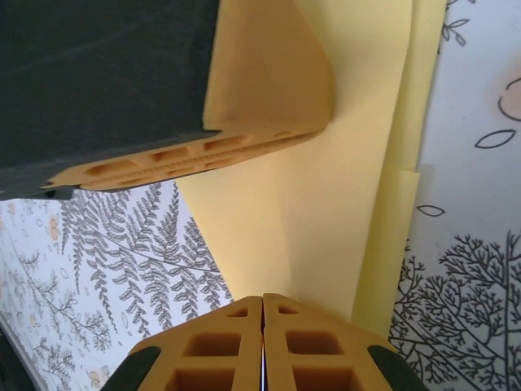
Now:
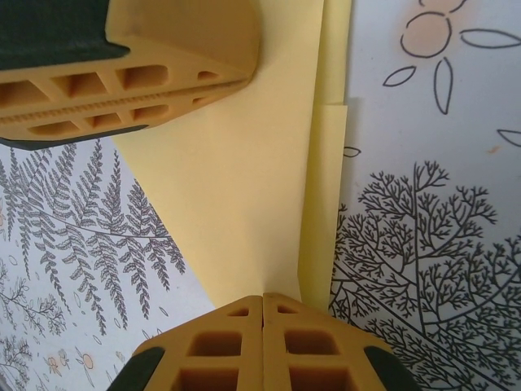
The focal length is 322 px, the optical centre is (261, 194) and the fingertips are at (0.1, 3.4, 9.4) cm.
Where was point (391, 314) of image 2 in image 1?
[471, 386]
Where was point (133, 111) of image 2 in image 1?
[208, 163]
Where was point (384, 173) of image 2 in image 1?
[471, 237]
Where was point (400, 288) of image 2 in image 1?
[485, 361]
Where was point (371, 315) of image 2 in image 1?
[448, 384]
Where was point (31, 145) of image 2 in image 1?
[110, 190]
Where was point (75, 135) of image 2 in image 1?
[150, 181]
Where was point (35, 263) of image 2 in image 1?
[85, 279]
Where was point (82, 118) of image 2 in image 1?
[164, 172]
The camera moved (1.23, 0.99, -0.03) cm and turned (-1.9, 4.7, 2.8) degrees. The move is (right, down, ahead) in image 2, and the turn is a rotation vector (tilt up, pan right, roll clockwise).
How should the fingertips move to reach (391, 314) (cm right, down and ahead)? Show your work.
In image 1: (471, 386)
Lens distortion: small
With the camera's turn undone = (471, 386) rotated by (1.9, -4.7, -2.8) degrees = (440, 354)
Disparity in x = 440 - 391 = 49 px
Pixels from centre = 440 - 261 = 179 px
Depth = (focal length * move right - pixels from centre * move ahead) / disparity = (322 * 1.23 - 179 * (-0.03)) / 49 = (396.06 - (-5.37)) / 49 = 401.43 / 49 = 8.2 cm
Right of the camera = (x - centre x) * depth / focal length = (391 - 261) * 8.2 / 322 = 3.3 cm
Down from the camera = (y - centre y) * depth / focal length = (314 - 194) * 8.2 / 322 = 3.1 cm
From the fingertips = (right, down, depth) - fingertips = (3.3, 3.1, 8.2) - (0.1, 3.4, 9.4) = (3.2, -0.3, -1.2) cm
Between the fingers? maybe
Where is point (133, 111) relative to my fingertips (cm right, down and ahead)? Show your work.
In image 1: (208, 163)
Lens distortion: small
With the camera's turn undone = (208, 163) rotated by (1.9, -4.7, -2.8) degrees = (178, 155)
Disparity in x = 178 - 133 = 45 px
Pixels from centre = 178 - 261 = -83 px
Depth = (focal length * move right - pixels from centre * move ahead) / disparity = (322 * 1.23 - (-83) * (-0.03)) / 45 = (396.06 - 2.49) / 45 = 393.57 / 45 = 8.7 cm
Right of the camera = (x - centre x) * depth / focal length = (133 - 261) * 8.7 / 322 = -3.5 cm
Down from the camera = (y - centre y) * depth / focal length = (111 - 194) * 8.7 / 322 = -2.2 cm
From the fingertips = (right, down, depth) - fingertips = (-3.5, -2.2, 8.7) - (0.1, 3.4, 9.4) = (-3.6, -5.6, -0.7) cm
Between the fingers? no
